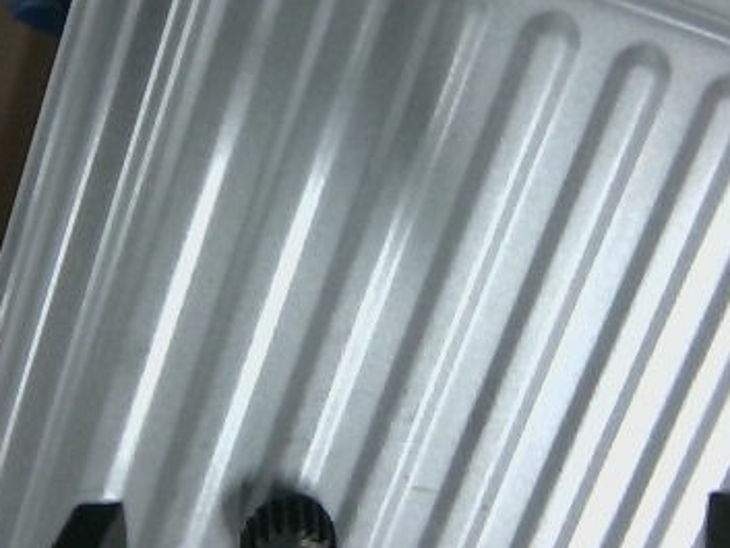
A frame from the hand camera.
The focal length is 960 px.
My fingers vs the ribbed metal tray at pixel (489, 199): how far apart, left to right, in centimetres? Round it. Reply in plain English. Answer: The TCP must translate sideways to align with the ribbed metal tray at pixel (489, 199), by 2 centimetres to the right.
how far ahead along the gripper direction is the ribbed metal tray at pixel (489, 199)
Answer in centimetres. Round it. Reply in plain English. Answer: The remaining forward travel before the fingers are even with the ribbed metal tray at pixel (489, 199) is 5 centimetres.
